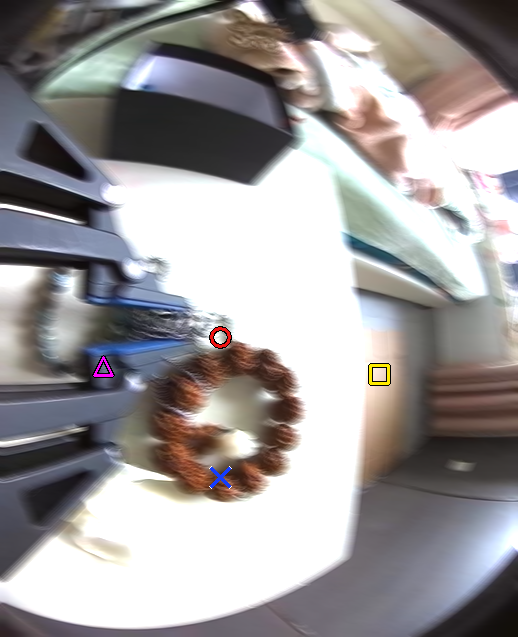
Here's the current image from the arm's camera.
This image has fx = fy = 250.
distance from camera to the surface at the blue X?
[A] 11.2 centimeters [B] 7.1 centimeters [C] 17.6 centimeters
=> A
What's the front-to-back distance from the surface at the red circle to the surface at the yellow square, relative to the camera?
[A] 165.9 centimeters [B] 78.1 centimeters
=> B
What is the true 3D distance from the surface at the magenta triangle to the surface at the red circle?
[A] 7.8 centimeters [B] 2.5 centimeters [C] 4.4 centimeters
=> A
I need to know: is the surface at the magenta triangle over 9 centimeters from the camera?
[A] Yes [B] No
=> B
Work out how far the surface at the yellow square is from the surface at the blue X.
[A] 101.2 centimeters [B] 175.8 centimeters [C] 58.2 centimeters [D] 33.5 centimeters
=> A
